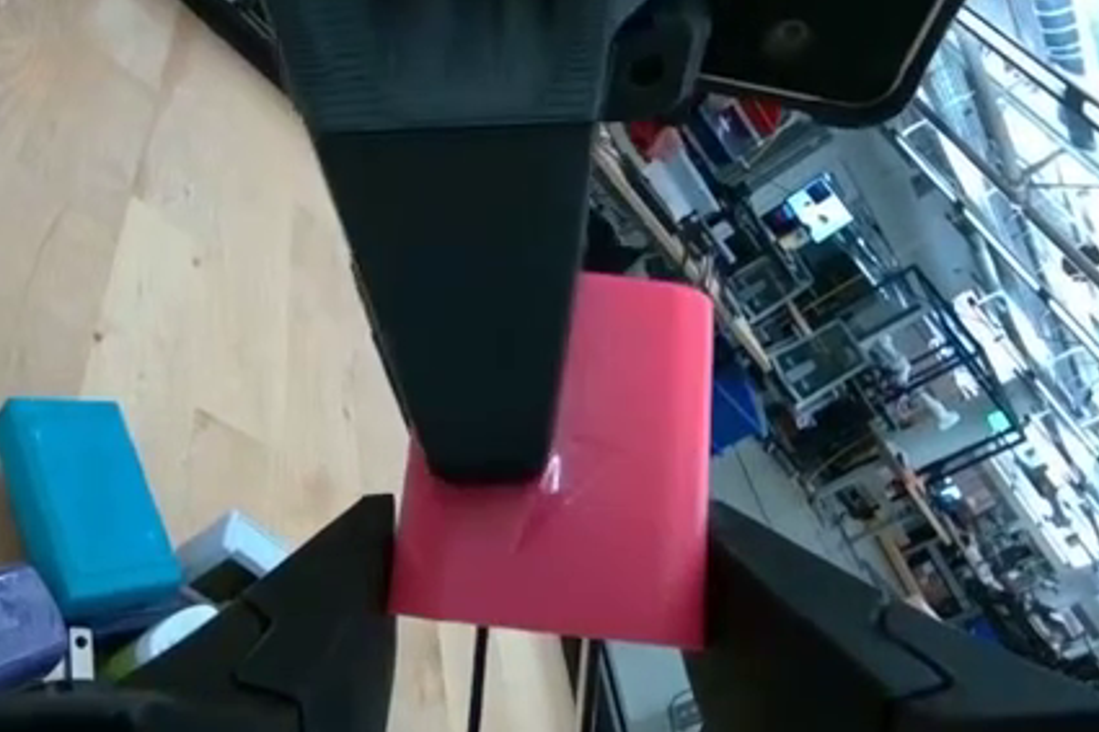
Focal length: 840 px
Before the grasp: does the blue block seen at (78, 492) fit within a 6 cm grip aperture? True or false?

True

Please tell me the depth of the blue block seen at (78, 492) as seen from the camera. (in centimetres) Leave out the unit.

22.6

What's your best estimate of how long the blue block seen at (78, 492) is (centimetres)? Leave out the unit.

6.5

